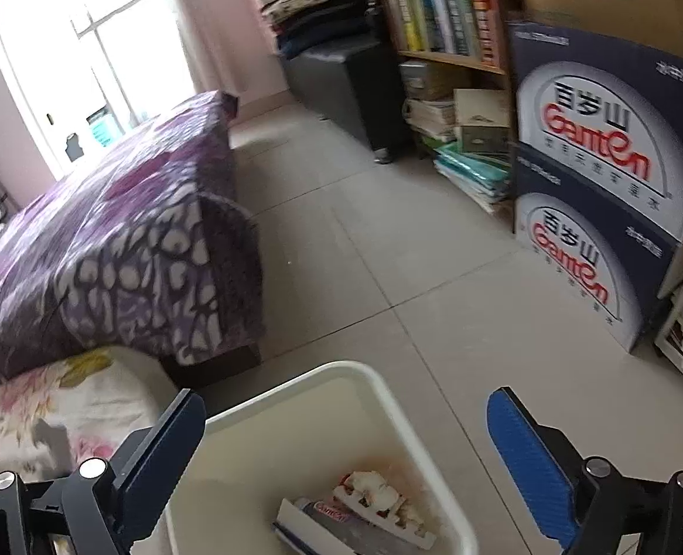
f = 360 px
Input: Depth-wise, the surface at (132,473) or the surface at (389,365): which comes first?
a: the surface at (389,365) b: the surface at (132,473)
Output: b
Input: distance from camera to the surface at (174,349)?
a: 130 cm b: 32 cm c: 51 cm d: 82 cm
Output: c
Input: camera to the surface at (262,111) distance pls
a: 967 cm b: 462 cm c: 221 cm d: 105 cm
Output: c
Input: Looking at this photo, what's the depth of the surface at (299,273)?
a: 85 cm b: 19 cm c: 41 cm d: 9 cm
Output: a
